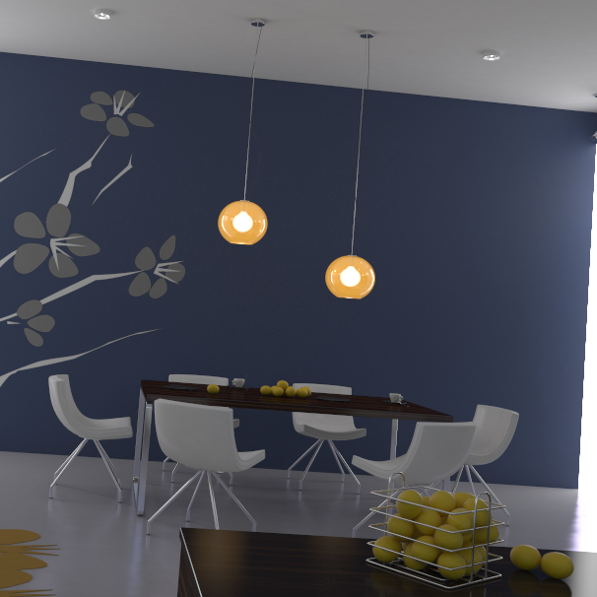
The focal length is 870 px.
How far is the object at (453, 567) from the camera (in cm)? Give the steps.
Edge pixels: (437, 565), (465, 565)
Physical size ≈ 5.5 cm
Size in the image = 465 - 437 = 28 px
Depth = focal length * physical size / size in the image = 870 * 5.5 / 28 = 170.9 cm
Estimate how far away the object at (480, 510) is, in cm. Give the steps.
Edge pixels: (467, 498), (487, 524)
Physical size ≈ 6.6 cm
Size in the image = sqrt((487 - 467)^2 + (524 - 498)^2) = 33 px
Depth = focal length * physical size / size in the image = 870 * 6.6 / 33 = 174.0 cm
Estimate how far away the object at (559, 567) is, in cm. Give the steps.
Edge pixels: (540, 565), (573, 565)
Physical size ≈ 6.7 cm
Size in the image = 573 - 540 = 33 px
Depth = focal length * physical size / size in the image = 870 * 6.7 / 33 = 176.6 cm
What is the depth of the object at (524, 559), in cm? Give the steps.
Edge pixels: (510, 557), (541, 557)
Physical size ≈ 6.5 cm
Size in the image = 541 - 510 = 31 px
Depth = focal length * physical size / size in the image = 870 * 6.5 / 31 = 182.4 cm
